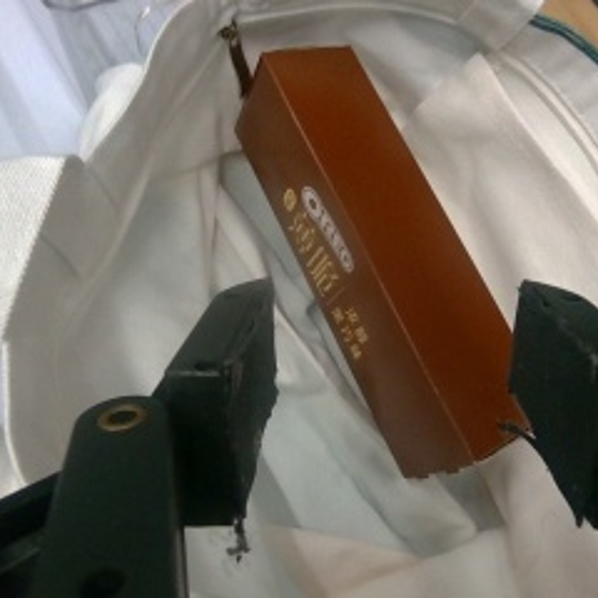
Please tell me how long the long brown Oreo box is. In cm, please. Reply in plain English.
Answer: I make the long brown Oreo box about 18.5 cm.
Width across the long brown Oreo box, please. In cm, please. Reply in plain English.
Answer: Close to 6.6 cm.
Which is further into the scene, the white cloth tote bag or the long brown Oreo box? Reply in plain English.
Answer: The long brown Oreo box is more distant.
